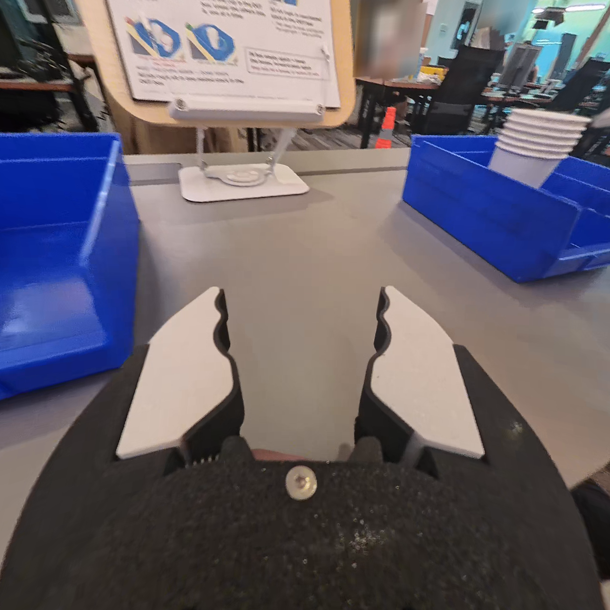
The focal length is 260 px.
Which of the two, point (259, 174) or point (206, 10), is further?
point (259, 174)

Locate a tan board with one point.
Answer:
(345, 66)

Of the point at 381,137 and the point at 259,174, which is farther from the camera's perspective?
the point at 381,137

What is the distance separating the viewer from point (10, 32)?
1.73 metres

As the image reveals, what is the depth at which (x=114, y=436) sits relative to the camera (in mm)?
61

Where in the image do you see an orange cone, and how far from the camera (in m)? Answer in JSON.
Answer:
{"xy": [389, 128], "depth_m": 1.658}

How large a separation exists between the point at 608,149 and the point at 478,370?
6.007ft

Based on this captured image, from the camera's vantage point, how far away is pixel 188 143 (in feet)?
4.88

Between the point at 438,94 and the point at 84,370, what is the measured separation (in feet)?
10.41

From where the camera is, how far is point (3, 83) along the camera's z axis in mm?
1413

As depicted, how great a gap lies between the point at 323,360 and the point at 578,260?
319 millimetres

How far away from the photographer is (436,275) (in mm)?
326

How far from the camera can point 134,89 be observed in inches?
11.78

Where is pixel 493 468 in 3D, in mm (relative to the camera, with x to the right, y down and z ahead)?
(40, 35, 55)

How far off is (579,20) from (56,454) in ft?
26.84

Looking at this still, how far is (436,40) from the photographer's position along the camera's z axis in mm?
4883

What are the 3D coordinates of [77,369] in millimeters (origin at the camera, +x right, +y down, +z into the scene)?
(-150, 43, 169)

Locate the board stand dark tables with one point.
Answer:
(399, 87)

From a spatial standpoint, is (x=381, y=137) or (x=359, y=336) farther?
(x=381, y=137)

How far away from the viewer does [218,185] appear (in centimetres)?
46.7
